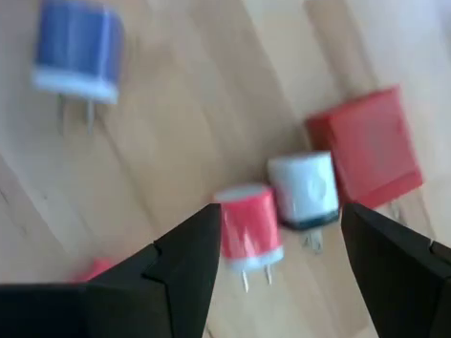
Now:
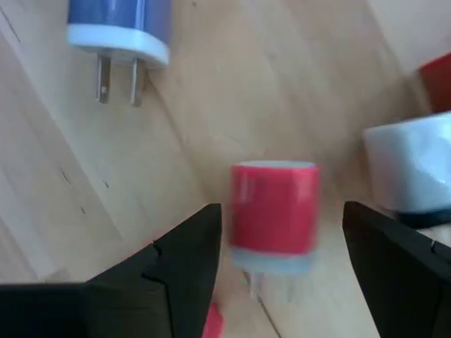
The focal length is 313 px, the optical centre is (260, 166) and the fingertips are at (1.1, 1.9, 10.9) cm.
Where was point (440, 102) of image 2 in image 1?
[317, 144]
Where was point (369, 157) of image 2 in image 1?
[271, 180]
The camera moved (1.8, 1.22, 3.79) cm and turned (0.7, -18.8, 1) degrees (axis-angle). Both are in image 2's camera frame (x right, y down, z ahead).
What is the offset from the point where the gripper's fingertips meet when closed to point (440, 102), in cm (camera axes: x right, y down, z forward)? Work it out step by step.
Match in image 1: (317, 144)
Lens distortion: small
Without the rotation = (317, 144) rotated by (-0.7, 18.8, -1) degrees = (434, 143)
Disparity in y = 143 − 102 = 41 px
Pixels from centre = 143 − 166 = -23 px
Depth = (focal length × move down − pixels from centre × move ahead) ÷ disparity = (313 × 1.22 − (-23) × 3.79) ÷ 41 = (381.86 − (-87.17)) ÷ 41 = 469.03 ÷ 41 = 11.4 cm
Right of the camera = (x − centre x) × depth ÷ focal length = (440 − 260) × 11.4 ÷ 313 = 6.6 cm
Down from the camera = (y − centre y) × depth ÷ focal length = (102 − 166) × 11.4 ÷ 313 = -2.3 cm
Offset = (right, down, depth) − fingertips = (6.6, -2.3, 11.4) − (1.1, 1.9, 10.9) = (5.5, -4.2, 0.5) cm
Between the fingers? no
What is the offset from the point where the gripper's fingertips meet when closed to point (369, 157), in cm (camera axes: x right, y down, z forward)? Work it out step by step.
Match in image 1: (271, 180)
Lens distortion: small
Without the rotation = (271, 180) rotated by (-0.7, 18.8, -1) degrees = (379, 184)
Disparity in y = 184 − 157 = 27 px
Pixels from centre = 184 − 166 = 18 px
Depth = (focal length × move down − pixels from centre × move ahead) ÷ disparity = (313 × 1.22 − 18 × 3.79) ÷ 27 = (381.86 − 68.22) ÷ 27 = 313.64 ÷ 27 = 11.6 cm
Right of the camera = (x − centre x) × depth ÷ focal length = (369 − 260) × 11.6 ÷ 313 = 4.0 cm
Down from the camera = (y − centre y) × depth ÷ focal length = (157 − 166) × 11.6 ÷ 313 = -0.3 cm
Offset = (right, down, depth) − fingertips = (4.0, -0.3, 11.6) − (1.1, 1.9, 10.9) = (2.9, -2.2, 0.7) cm
Between the fingers? no
